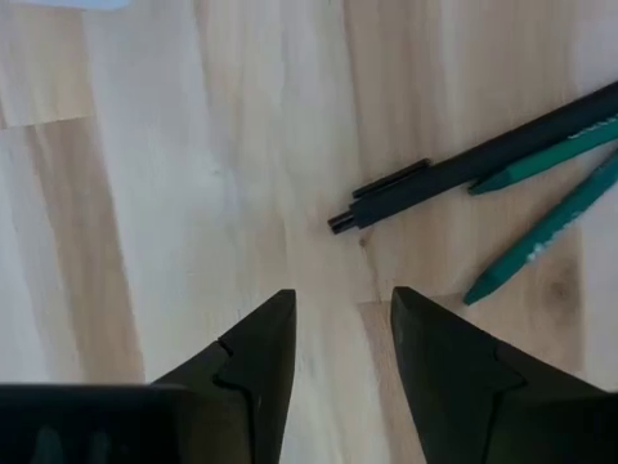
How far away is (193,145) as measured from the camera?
15.7cm

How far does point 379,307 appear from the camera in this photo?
0.529ft

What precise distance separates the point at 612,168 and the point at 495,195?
4.0 cm

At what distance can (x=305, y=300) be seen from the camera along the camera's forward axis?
0.163m

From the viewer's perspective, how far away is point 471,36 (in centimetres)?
14.6

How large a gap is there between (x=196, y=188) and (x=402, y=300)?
9.6 centimetres

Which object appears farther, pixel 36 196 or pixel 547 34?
pixel 36 196

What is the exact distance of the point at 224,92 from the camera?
154 millimetres

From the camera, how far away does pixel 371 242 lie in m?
0.158

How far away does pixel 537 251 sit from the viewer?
0.151 meters

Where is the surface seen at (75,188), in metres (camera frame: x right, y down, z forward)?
(-0.092, -0.017, 0.163)

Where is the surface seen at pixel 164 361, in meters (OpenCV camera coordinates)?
(-0.060, 0.053, 0.170)

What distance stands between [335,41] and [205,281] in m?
0.102

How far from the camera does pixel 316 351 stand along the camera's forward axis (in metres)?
0.165

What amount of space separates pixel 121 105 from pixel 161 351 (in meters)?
0.098

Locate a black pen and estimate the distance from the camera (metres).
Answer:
(511, 134), 0.145 metres
